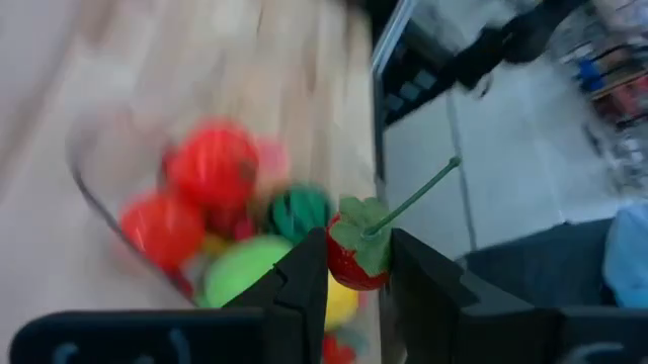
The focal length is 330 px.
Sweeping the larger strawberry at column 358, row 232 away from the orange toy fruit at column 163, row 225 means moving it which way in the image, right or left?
right
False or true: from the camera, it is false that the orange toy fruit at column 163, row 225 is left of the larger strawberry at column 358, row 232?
false
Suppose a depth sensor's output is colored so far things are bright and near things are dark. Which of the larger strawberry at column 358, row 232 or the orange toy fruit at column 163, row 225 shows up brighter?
the orange toy fruit
